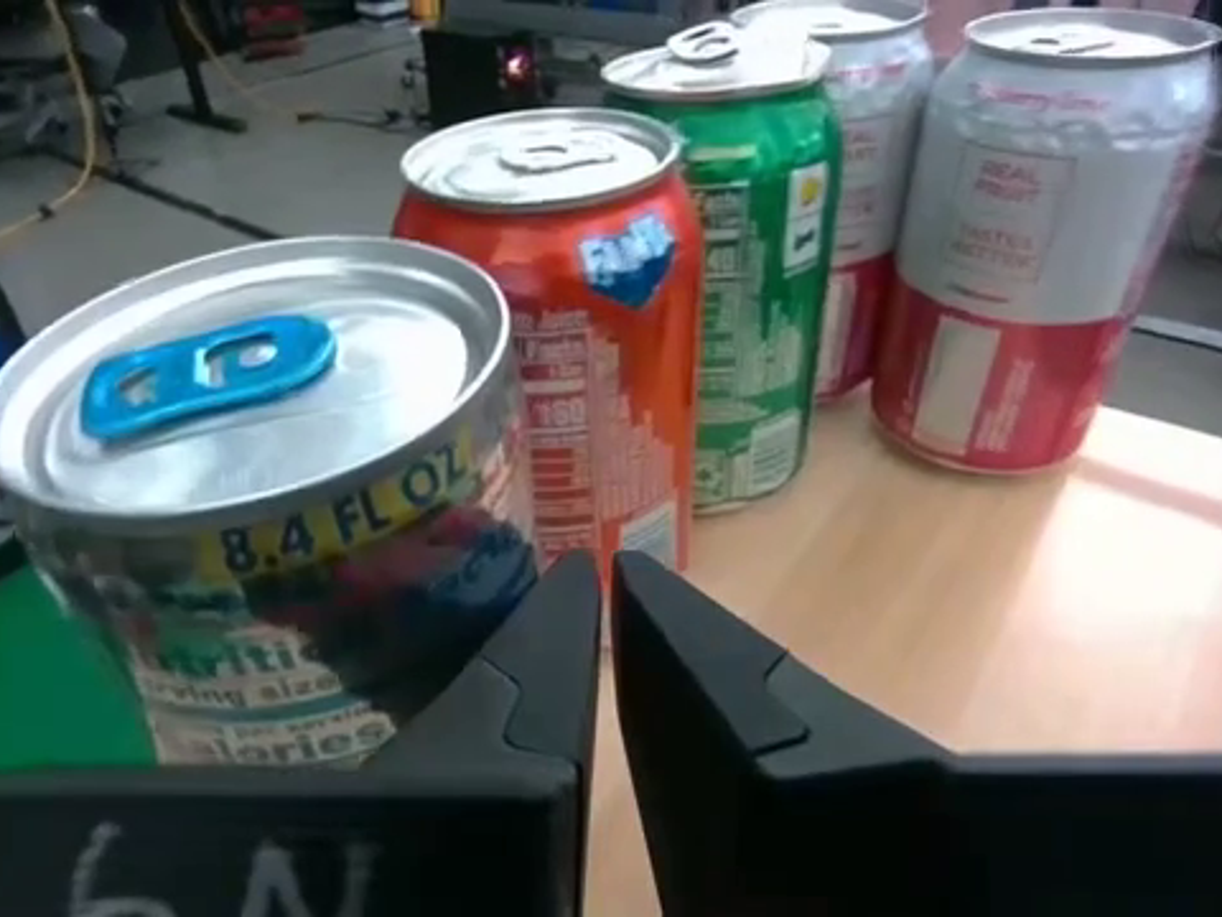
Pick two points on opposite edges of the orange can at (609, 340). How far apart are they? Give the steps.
Actual span ≈ 9.7 cm
Edges: (506, 114), (688, 512)
Apparent span = √((688 − 506)² + (512 − 114)²) = 438 px
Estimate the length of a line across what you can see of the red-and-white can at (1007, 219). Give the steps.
Actual span ≈ 6.3 cm
Edges: (911, 182), (1149, 275)
Apparent span = √((1149 − 911)² + (275 − 182)²) = 256 px
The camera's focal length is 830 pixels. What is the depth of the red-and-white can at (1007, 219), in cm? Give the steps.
Distance = focal length × actual span ÷ apparent span = 830 × 6.3 ÷ 256 = 20.4 cm
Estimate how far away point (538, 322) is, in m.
0.147
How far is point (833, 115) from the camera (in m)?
0.194
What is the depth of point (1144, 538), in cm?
23.5
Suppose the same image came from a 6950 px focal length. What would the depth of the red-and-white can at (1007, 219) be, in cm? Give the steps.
Distance = focal length × actual span ÷ apparent span = 6950 × 6.3 ÷ 256 = 171.0 cm
